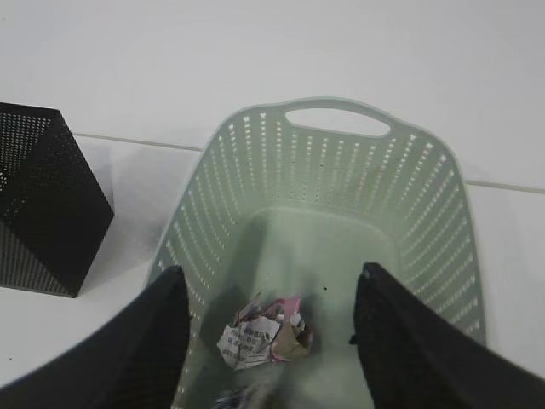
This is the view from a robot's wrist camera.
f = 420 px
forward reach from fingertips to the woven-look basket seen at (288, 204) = 19.2 cm
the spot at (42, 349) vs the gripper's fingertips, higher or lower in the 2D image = Lower
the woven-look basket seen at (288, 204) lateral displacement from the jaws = Right: 1.7 cm
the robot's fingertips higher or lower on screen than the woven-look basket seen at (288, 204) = Lower
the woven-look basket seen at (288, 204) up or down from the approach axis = Down
